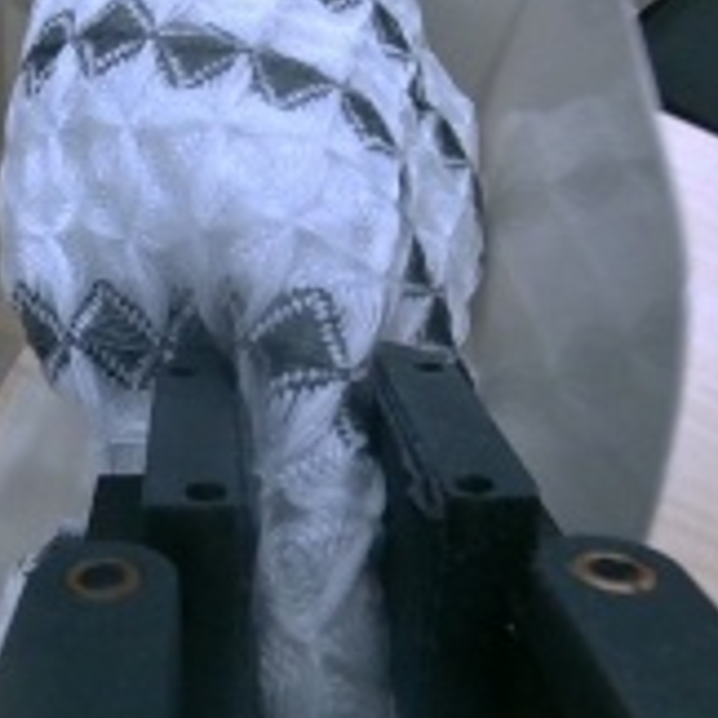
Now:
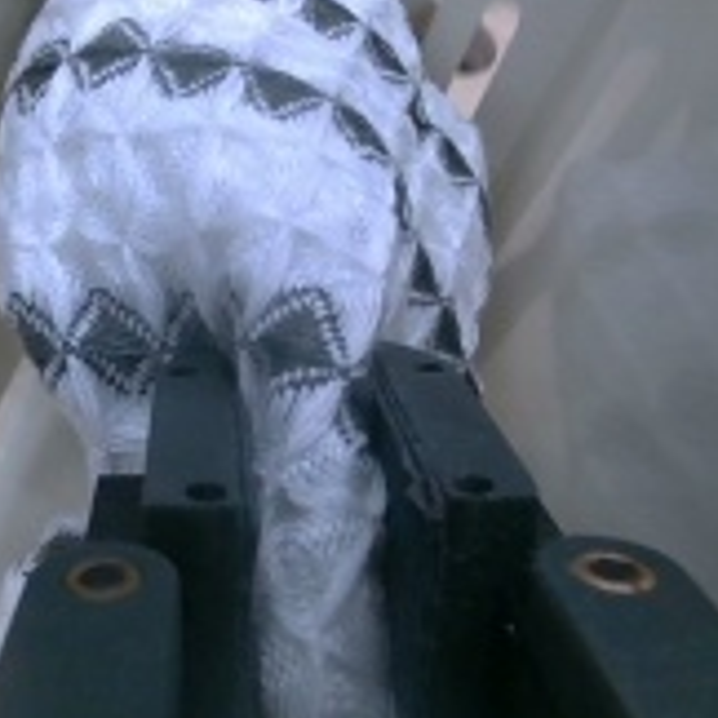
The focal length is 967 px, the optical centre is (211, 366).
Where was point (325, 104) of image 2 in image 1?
moved
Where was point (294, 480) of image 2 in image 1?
moved
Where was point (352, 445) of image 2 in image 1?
moved
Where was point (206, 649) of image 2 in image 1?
on the gripper
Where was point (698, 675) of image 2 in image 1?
on the gripper
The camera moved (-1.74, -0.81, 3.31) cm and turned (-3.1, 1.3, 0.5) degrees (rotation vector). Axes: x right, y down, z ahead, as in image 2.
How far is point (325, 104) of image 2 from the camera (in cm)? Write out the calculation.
Same point in image 1: it moved, so can't triangulate
Depth by eye ≈ 10.7 cm
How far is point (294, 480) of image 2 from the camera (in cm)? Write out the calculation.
Same point in image 1: it moved, so can't triangulate
Depth by eye ≈ 9.0 cm
